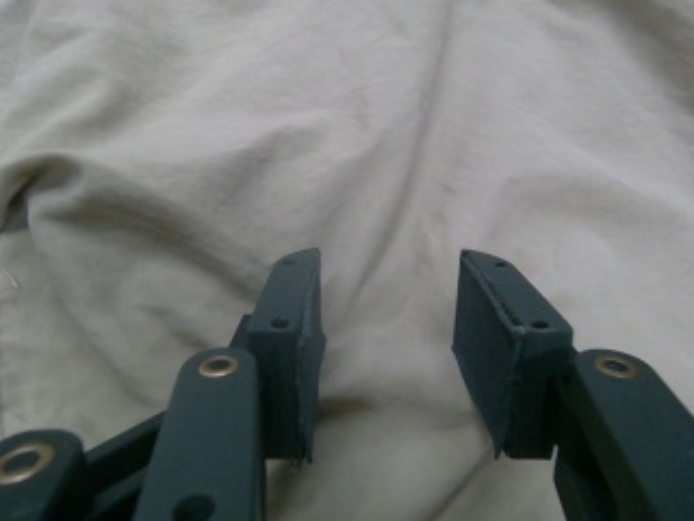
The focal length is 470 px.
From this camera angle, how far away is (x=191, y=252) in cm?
11.2

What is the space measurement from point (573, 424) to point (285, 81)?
5.00 inches

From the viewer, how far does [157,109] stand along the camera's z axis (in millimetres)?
140

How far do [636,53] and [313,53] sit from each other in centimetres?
13.6

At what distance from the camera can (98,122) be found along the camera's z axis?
0.430 feet

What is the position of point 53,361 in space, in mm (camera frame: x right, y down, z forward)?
(-68, 23, 107)

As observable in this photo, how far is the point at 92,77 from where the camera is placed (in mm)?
135

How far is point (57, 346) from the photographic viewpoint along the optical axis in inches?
4.28

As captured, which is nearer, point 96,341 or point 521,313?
point 521,313

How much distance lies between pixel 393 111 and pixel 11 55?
12.1 centimetres

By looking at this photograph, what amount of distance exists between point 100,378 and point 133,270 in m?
0.034

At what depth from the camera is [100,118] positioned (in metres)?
0.132

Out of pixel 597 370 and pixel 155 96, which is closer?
pixel 597 370

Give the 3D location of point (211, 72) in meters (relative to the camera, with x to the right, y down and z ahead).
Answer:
(-0.043, -0.060, 0.149)

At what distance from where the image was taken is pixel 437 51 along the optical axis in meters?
0.168

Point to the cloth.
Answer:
[211, 163]

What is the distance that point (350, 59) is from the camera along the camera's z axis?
160 millimetres

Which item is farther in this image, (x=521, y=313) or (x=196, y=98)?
(x=196, y=98)
